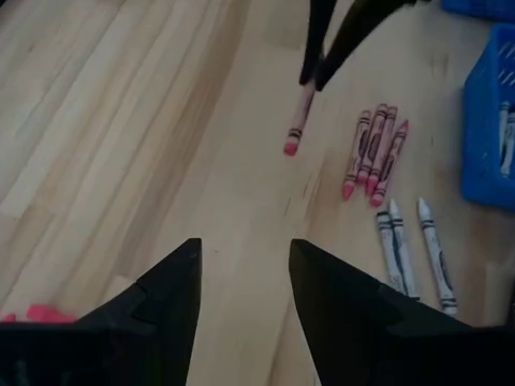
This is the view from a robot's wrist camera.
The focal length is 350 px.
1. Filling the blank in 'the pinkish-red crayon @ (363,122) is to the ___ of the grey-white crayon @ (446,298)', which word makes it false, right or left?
right
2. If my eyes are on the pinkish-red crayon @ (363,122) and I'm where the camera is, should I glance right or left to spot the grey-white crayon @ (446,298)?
right
